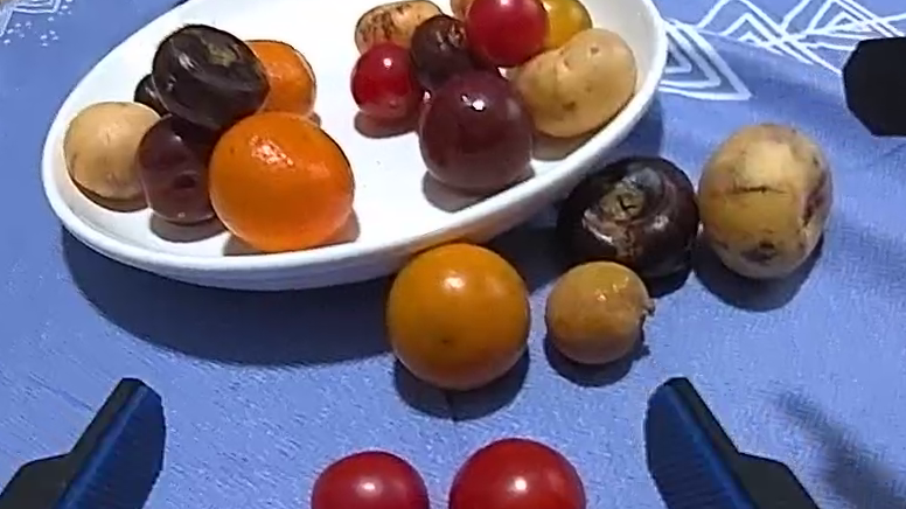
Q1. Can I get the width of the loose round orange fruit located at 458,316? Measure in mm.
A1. Approx. 37 millimetres.

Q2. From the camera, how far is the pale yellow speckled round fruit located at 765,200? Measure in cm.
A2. Approx. 17.9 centimetres.

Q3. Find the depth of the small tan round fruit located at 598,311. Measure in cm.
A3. Approx. 17.8 centimetres.

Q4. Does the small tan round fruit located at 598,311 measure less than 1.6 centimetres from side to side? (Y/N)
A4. N.

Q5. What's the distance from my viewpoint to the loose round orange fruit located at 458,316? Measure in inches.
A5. Approx. 6.9 inches.

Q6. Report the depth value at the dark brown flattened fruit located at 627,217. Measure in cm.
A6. Approx. 20.7 centimetres.

